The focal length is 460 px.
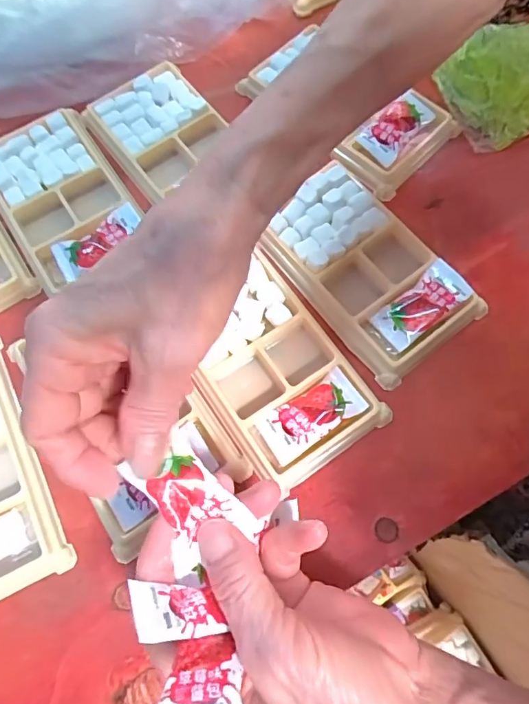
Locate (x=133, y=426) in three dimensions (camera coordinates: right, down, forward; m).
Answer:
(-0.049, 0.028, 0.171)

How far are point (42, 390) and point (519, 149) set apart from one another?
329mm

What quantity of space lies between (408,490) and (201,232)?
17.7cm

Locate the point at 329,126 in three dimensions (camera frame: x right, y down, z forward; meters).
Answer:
(0.024, -0.084, 0.171)

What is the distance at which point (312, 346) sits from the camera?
10.48 inches

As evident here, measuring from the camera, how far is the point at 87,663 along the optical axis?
21.7cm

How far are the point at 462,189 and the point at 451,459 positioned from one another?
17.4 centimetres

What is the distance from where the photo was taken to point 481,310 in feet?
0.887

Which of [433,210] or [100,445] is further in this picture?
[433,210]

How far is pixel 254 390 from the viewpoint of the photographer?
26.0cm

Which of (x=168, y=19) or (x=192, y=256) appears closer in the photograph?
(x=192, y=256)

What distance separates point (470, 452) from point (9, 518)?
0.245 m

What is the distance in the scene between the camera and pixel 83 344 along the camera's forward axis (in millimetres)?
153

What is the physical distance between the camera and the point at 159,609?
166mm

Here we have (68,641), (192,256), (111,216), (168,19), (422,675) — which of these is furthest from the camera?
(168,19)

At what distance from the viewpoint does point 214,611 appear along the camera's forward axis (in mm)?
172

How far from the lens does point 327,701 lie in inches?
5.81

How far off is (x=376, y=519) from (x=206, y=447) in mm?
95

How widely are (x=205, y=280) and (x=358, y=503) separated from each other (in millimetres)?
154

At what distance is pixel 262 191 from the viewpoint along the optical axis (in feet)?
0.520

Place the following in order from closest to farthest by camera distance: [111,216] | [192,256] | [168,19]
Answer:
[192,256] < [111,216] < [168,19]

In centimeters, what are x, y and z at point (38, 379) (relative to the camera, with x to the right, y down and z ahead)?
(-7.7, 0.9, 15.4)

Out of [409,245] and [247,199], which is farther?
[409,245]
